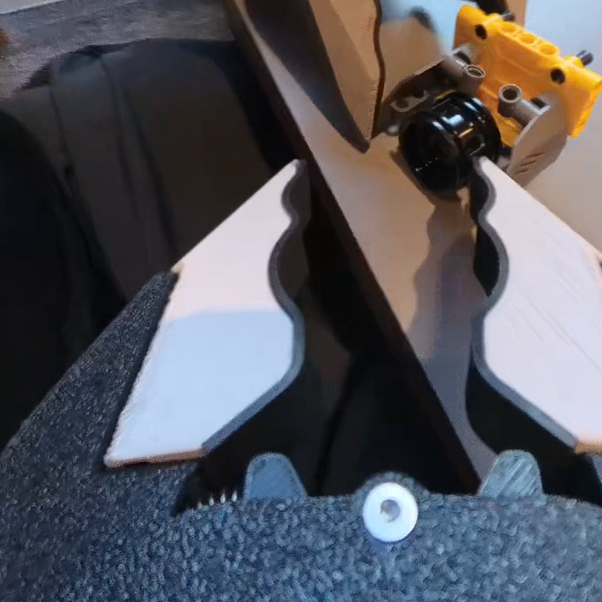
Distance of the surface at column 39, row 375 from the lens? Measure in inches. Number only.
7.6
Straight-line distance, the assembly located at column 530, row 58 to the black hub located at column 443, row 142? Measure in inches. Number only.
1.5
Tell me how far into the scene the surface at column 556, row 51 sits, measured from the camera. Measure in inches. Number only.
4.8
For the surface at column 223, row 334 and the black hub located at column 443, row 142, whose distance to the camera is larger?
black hub located at column 443, row 142
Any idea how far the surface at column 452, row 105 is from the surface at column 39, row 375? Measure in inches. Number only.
6.7
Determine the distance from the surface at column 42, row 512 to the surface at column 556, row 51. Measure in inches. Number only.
6.2
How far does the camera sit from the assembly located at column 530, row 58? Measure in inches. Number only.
5.0
